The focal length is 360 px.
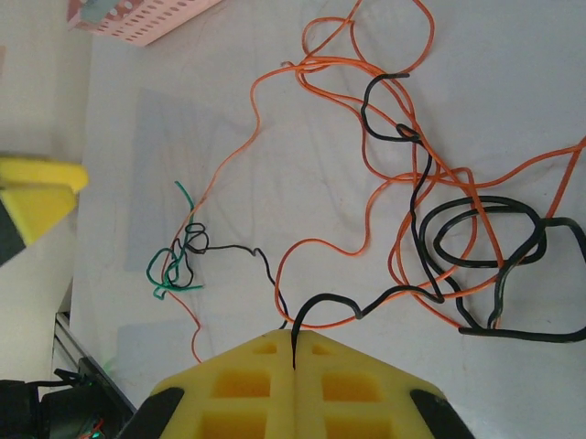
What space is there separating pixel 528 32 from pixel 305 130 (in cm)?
12.5

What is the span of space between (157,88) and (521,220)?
39.2 cm

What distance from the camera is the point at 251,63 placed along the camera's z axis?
0.279 metres

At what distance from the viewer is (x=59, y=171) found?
0.278 m

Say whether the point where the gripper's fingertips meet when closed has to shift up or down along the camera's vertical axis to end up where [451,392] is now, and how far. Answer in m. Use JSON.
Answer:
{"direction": "down", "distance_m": 0.042}

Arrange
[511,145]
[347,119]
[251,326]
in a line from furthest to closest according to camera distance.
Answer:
[251,326]
[347,119]
[511,145]

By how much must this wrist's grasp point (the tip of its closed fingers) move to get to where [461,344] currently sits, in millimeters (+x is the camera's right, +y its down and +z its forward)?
(72, 20, 60)

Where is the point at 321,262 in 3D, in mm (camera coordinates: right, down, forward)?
(18, 26, 215)

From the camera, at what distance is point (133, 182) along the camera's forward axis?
17.65 inches

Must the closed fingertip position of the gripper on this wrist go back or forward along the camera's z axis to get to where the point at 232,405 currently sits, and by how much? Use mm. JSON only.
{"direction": "back", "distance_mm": 35}

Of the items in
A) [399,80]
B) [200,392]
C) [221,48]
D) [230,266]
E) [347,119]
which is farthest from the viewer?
[221,48]

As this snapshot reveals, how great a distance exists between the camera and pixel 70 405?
0.436 meters

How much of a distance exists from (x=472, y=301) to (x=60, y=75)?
809 mm

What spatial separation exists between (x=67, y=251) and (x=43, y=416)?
37.7cm

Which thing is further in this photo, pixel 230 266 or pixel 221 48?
pixel 221 48

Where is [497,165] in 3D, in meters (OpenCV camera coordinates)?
(0.086, -0.022, 0.148)

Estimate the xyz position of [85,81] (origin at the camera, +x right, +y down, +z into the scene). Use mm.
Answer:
(-413, -277, 716)

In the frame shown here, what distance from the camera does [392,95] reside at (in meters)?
0.186

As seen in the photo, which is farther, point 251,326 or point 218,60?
point 218,60

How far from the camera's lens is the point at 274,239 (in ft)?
0.811

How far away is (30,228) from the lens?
0.672 ft

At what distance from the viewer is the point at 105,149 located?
0.541 m

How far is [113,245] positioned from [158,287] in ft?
0.542

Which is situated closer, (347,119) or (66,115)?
(347,119)

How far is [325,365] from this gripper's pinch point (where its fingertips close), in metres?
0.023

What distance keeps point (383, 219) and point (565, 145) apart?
81 millimetres

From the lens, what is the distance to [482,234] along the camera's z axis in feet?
0.493
